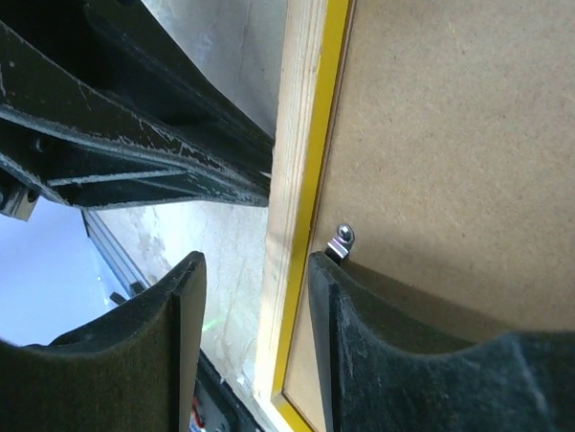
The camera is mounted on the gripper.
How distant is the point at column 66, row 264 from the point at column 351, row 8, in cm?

Just about 60.0 cm.

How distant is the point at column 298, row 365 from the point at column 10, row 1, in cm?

Just about 17.4 cm.

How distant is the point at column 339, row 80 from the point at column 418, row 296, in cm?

Just about 6.6 cm.

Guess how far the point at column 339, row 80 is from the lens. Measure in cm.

Approximately 11.9 cm.

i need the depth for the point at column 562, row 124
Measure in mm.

Close to 82 mm.

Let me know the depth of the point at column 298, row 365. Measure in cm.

Depth: 19.3 cm.

